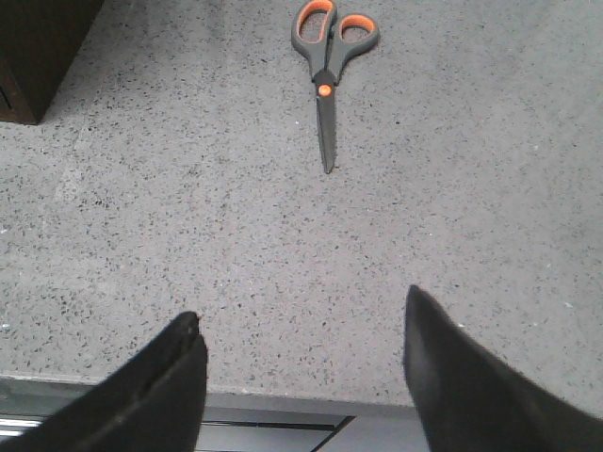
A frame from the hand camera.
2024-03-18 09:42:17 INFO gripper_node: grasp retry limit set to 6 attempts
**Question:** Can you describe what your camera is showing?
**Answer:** A pair of grey and orange scissors lies closed on a speckled grey surface, with a dark object in the upper left corner and two blurry black gripper fingers in the foreground.

**Question:** Compare the depth of point [77, 262] and point [466, 191]. Which is farther?
**Answer:** point [466, 191]

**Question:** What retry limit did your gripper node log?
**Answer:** The grasp retry limit was set to 6 attempts.

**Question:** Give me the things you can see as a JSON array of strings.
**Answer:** ["scissors", "speckled grey surface", "dark brown object", "gripper fingers"]

**Question:** Which is nearer to us in this shot, point [40, 274] or point [422, 191]?
**Answer:** point [40, 274]

**Question:** camera to the scissors at [327, 79] distance pls
**Answer:** 38.5cm

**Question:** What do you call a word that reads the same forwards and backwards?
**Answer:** A palindrome

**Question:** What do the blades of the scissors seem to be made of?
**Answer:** Metal, possibly with a dark coating

